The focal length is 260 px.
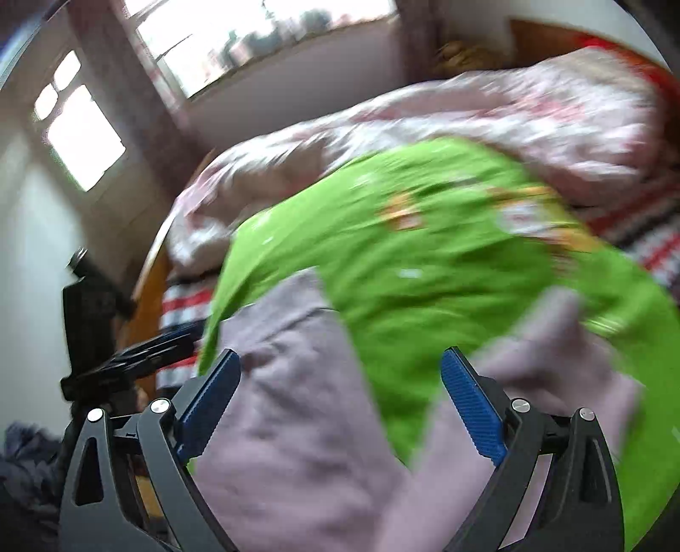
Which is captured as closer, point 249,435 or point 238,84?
point 249,435

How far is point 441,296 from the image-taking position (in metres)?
0.192

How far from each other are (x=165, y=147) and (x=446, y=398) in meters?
1.911

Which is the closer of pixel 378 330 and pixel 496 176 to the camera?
pixel 378 330

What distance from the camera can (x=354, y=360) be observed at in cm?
18.6

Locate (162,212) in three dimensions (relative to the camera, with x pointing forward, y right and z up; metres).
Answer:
(1.658, -1.393, 0.549)

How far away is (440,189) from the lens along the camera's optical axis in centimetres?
25.2

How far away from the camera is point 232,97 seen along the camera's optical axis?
130.7 centimetres

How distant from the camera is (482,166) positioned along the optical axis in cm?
25.5

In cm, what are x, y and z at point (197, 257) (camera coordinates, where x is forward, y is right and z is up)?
(60.7, -37.1, 6.4)

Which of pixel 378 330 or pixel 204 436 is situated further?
pixel 378 330

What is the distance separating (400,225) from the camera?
9.43 inches

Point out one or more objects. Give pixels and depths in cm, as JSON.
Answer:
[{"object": "pants", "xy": [280, 403], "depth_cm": 18.0}]

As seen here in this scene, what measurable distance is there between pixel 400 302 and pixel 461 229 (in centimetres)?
8.8

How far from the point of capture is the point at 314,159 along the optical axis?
566 millimetres

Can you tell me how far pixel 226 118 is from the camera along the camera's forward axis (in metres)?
1.392

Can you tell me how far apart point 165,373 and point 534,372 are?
24.72 inches

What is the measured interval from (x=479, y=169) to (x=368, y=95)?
168.5cm
